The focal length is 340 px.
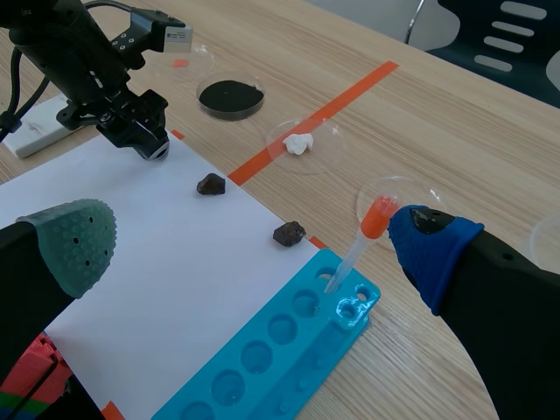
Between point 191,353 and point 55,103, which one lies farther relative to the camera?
point 55,103

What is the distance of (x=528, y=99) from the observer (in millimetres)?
470

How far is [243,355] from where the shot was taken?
246 mm

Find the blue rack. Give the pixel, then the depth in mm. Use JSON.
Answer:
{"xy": [288, 351], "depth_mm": 249}

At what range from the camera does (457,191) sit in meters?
0.371

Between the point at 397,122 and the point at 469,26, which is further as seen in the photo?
the point at 469,26

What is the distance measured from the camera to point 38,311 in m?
0.084

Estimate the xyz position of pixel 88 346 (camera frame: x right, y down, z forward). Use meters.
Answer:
(-0.154, 0.109, 0.265)

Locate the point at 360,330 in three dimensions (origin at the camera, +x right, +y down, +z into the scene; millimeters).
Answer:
(59, 96, 269)

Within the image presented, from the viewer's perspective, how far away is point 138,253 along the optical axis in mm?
315

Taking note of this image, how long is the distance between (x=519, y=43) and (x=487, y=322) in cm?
118.3

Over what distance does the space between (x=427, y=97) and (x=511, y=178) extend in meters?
0.156

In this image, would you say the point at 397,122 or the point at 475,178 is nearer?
the point at 475,178

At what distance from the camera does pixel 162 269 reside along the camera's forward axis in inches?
12.04

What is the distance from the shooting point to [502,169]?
393mm

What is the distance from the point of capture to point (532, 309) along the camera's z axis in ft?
0.216

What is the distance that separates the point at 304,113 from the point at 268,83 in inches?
3.10

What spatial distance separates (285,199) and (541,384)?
0.984 ft
